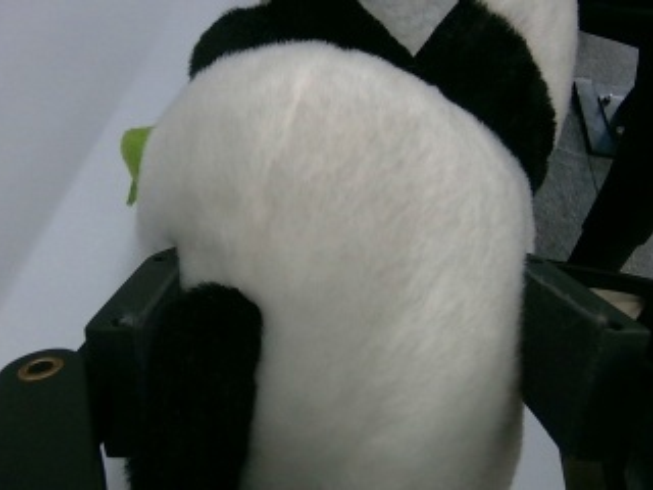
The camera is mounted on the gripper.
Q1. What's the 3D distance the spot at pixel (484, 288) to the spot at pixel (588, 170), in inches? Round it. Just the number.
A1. 51

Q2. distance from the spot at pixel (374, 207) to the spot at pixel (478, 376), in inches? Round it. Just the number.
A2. 1

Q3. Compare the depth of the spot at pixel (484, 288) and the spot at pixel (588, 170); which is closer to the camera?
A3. spot at pixel (484, 288)

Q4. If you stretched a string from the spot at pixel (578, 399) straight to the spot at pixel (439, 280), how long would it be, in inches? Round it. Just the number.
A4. 1

